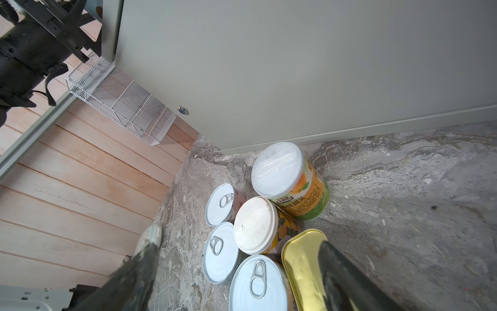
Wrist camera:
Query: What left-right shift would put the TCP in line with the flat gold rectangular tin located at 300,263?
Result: right: 68 mm
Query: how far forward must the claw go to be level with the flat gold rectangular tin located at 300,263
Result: roughly 49 mm
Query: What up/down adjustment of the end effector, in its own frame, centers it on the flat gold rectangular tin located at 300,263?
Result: down: 89 mm
